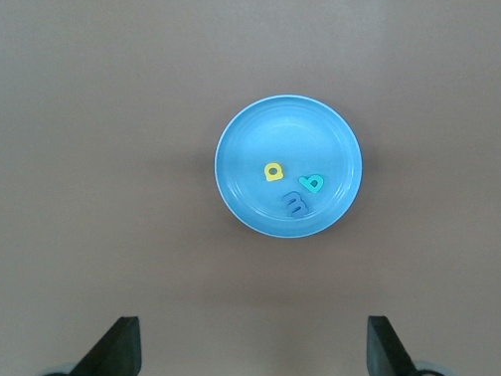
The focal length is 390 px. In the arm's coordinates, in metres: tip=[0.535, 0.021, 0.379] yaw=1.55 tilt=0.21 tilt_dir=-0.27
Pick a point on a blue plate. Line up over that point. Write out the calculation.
Blue plate: at (288, 160)
Going straight down, the gripper lands at: (285, 145)
Gap right in the image ≈ 0.004 m
Gap up in the image ≈ -0.021 m
Image right, in the arm's axes = (cos(yaw), sin(yaw)) = (cos(1.55), sin(1.55)) = (0.021, 1.000)
Image up, in the arm's axes = (-sin(yaw), cos(yaw)) = (-1.000, 0.021)
Move = gap right × image right + gap up × image up = 0.004 × (0.021, 1.000) + (-0.021) × (-1.000, 0.021) = (0.021, 0.004) m
New position = tip + move = (0.535, 0.021) + (0.021, 0.004) = (0.556, 0.025) m
Distance to move = √(0.021² + 0.004²) = 0.021 m
Already lined up (within 0.02 m)? 0.021 ≥ 0.02, so no
